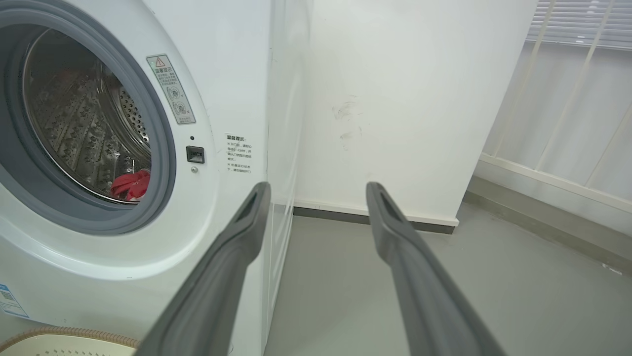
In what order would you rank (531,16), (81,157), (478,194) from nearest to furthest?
(81,157) → (531,16) → (478,194)

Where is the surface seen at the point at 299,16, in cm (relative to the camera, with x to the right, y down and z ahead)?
(-2.7, -26.7, 40.4)

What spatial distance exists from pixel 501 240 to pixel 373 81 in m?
0.869

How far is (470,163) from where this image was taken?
0.910 m

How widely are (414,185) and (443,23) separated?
0.559 meters

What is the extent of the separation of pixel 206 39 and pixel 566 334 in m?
1.084

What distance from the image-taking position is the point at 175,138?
1.037 ft

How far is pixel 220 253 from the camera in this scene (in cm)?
7.7

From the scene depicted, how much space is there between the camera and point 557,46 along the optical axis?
1.108m

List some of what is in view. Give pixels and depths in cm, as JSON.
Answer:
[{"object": "radiator-like white panel", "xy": [568, 99], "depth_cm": 113.5}]

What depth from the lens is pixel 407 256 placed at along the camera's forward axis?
3.00 inches

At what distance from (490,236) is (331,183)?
736 mm

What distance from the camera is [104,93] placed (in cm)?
66.5

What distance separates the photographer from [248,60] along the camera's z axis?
0.833ft

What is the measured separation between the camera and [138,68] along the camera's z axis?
283mm

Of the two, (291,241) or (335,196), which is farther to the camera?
(335,196)

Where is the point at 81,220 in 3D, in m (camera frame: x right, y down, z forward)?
(-0.390, 0.074, 0.390)
